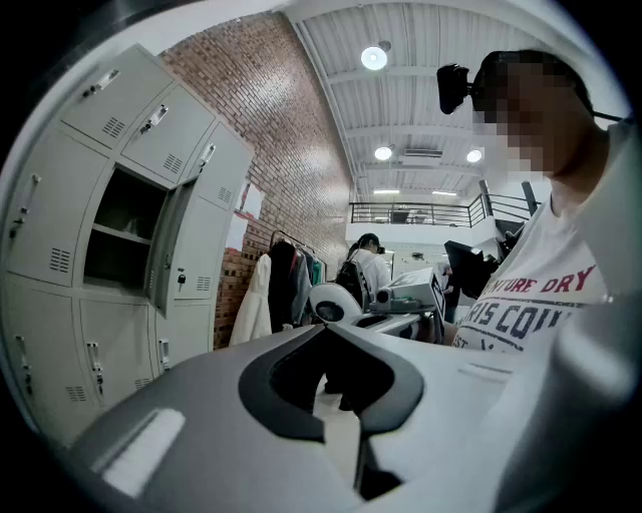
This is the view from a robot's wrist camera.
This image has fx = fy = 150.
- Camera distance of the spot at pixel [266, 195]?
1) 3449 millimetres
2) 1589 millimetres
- 2)
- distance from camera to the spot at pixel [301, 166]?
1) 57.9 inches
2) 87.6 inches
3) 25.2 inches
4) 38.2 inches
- 2)
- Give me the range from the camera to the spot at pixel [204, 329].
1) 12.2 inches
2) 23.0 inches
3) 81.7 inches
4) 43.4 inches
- 2)
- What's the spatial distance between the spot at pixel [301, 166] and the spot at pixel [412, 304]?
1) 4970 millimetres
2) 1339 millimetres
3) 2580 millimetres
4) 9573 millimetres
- 3)
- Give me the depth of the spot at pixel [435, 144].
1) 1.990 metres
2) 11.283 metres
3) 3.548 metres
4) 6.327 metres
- 3)
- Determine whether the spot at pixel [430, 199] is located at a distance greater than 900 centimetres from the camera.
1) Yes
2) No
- 2)
